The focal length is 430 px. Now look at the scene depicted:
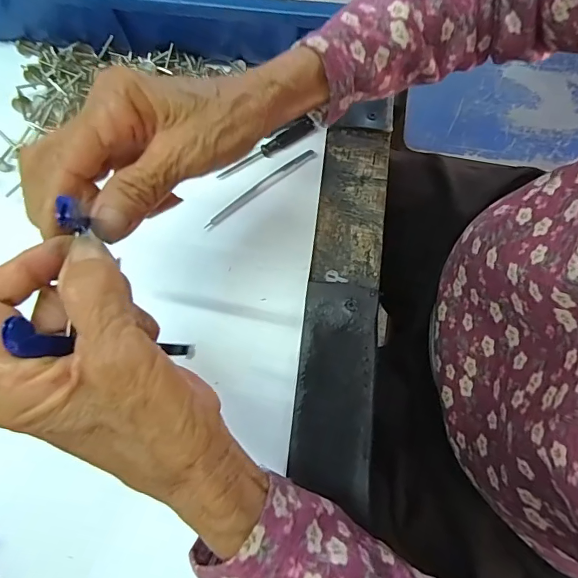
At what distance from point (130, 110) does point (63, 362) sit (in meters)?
0.104

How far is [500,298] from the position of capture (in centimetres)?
28.2

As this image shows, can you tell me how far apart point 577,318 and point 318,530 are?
0.171m

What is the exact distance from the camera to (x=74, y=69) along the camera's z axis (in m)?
0.362

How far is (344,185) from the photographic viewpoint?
0.346m

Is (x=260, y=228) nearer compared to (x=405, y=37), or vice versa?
(x=405, y=37)

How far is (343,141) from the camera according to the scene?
1.168 feet

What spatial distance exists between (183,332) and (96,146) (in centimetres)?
16.8

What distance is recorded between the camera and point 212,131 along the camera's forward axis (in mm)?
183

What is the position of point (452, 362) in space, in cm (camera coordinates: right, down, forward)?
(11.9, 5.3, 31.9)

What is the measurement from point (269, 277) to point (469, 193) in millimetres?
220

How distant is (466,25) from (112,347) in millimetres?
262

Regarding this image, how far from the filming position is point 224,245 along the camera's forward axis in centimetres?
33.1

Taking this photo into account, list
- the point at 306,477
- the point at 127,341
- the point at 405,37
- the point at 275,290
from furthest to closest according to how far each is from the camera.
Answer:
the point at 275,290, the point at 306,477, the point at 405,37, the point at 127,341

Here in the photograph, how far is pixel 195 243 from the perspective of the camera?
12.97 inches

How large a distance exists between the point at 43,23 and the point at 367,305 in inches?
15.24

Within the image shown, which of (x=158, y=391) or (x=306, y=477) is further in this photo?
(x=306, y=477)

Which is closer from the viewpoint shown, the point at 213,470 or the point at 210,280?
the point at 213,470

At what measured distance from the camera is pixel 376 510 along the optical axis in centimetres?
35.0

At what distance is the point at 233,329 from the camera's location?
31.3cm

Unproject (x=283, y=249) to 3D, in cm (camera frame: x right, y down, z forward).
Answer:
(-0.4, -3.2, 33.0)

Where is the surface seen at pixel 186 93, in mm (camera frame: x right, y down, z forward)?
(-46, -87, 182)

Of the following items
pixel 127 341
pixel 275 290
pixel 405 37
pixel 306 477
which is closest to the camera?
pixel 127 341
